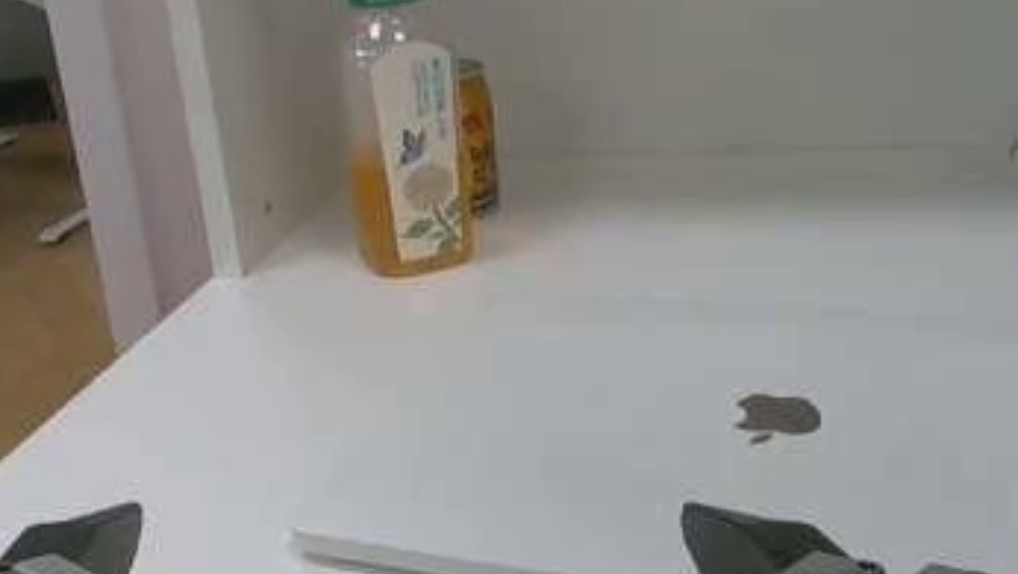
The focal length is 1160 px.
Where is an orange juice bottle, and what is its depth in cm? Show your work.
Location: (398, 75)
Edges: (345, 87), (453, 77)
Size in the image = sqrt((453 - 345)**2 + (87 - 77)**2) = 108 px
Real size ~ 5.7 cm
Distance = focal length * real size / size in the image = 1160 * 5.7 / 108 = 61.2 cm
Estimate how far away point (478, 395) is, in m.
0.477
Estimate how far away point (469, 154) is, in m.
0.696
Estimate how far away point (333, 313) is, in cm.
60.4
